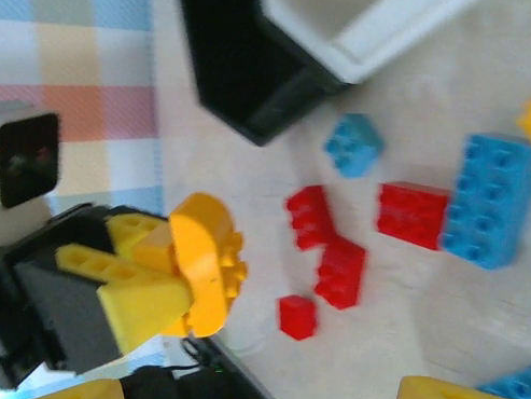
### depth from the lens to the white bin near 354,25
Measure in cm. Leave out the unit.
23.1

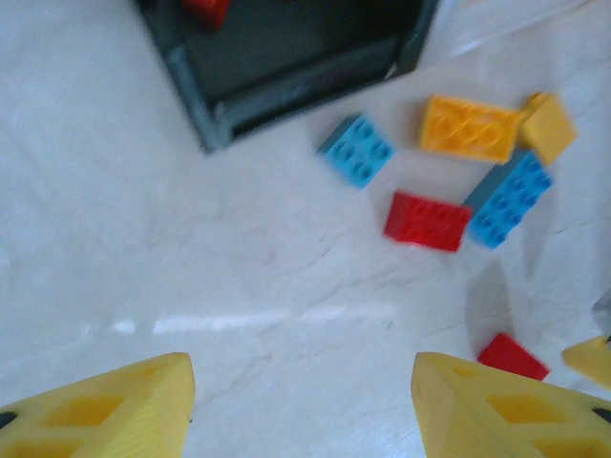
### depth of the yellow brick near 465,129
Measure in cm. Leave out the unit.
23.0

